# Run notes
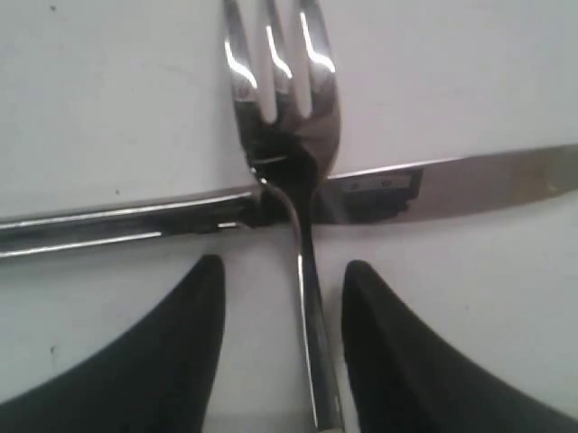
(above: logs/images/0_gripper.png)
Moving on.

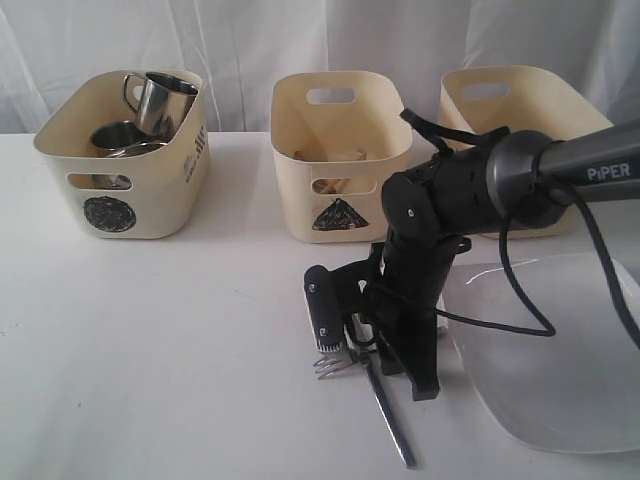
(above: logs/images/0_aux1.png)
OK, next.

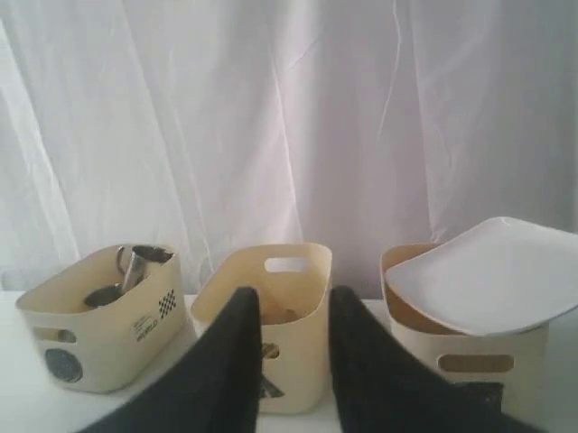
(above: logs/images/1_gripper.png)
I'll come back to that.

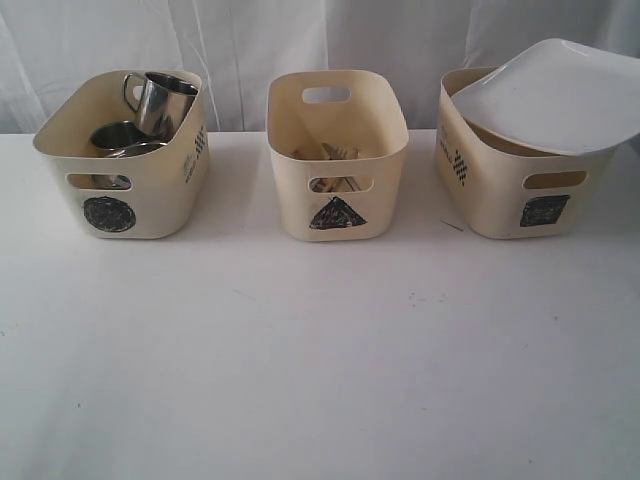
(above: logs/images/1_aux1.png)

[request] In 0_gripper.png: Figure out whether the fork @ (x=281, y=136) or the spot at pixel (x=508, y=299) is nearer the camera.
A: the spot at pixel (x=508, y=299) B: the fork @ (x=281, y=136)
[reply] B
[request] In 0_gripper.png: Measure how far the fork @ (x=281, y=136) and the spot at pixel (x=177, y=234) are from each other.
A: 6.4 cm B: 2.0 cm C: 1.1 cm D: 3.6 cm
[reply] D
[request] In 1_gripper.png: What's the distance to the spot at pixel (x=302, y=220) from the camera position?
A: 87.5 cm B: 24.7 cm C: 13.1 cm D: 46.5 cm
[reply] A
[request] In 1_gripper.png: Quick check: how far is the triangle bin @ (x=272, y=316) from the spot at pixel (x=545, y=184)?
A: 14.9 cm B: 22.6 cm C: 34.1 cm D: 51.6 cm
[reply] D
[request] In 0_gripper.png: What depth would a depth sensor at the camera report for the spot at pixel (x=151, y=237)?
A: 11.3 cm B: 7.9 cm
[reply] A
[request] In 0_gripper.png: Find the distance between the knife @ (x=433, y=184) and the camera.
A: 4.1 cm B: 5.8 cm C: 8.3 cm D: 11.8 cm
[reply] D
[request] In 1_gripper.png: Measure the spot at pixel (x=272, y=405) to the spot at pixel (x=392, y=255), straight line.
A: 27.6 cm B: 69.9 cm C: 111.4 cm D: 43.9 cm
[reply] A
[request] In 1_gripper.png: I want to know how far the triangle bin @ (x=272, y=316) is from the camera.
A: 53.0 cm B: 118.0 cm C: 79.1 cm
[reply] C
